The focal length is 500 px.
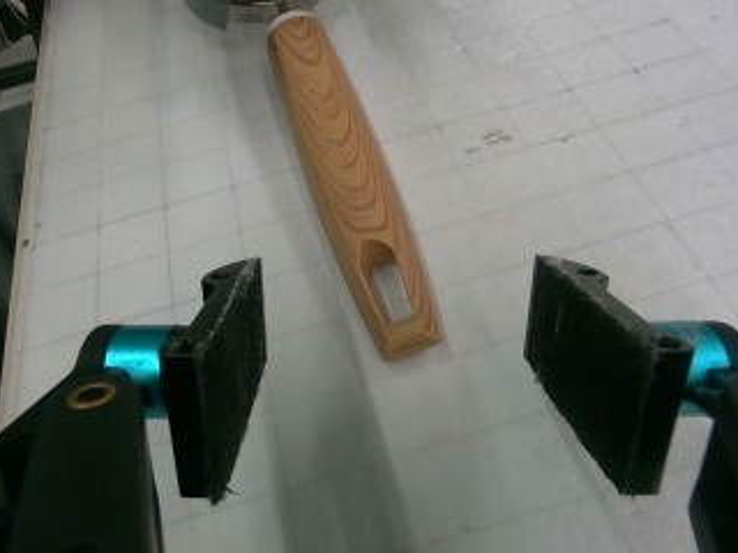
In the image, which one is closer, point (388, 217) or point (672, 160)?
point (388, 217)

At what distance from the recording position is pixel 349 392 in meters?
0.129

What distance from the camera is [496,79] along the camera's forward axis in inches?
7.08

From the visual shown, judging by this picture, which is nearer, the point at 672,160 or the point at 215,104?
the point at 672,160

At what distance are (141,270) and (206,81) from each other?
87 millimetres

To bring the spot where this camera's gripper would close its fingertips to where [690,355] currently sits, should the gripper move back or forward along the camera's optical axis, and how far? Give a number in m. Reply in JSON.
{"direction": "back", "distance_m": 0.049}

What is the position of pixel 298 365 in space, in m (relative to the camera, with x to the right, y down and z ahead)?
(-0.019, 0.024, 0.133)

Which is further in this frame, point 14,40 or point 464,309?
point 14,40

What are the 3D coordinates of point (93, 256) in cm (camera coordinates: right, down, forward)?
(-9.0, -0.6, 15.9)

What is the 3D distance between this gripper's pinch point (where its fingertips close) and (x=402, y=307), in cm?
2.6

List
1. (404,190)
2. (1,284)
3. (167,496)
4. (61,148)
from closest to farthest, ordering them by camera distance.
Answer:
(167,496) < (404,190) < (61,148) < (1,284)

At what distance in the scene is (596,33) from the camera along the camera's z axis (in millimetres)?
187

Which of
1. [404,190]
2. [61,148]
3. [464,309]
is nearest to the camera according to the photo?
[464,309]

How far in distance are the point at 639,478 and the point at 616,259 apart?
0.086m

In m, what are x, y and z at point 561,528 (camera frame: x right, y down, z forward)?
(0.041, 0.054, 0.109)

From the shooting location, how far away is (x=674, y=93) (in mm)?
168

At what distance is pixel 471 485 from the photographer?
0.377 ft

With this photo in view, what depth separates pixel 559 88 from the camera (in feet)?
0.572

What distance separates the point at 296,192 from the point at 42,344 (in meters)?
0.090

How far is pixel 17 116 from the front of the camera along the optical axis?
12.26 inches

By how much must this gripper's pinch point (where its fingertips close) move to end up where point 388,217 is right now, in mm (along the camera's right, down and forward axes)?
(1, -22, 21)

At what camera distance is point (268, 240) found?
6.09 inches

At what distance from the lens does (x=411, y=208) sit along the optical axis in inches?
6.12

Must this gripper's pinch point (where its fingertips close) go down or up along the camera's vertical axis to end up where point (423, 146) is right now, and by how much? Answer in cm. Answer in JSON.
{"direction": "up", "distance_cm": 5.0}

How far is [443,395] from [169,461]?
66 millimetres

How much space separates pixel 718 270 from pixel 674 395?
3.55 inches

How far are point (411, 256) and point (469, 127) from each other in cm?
6.3
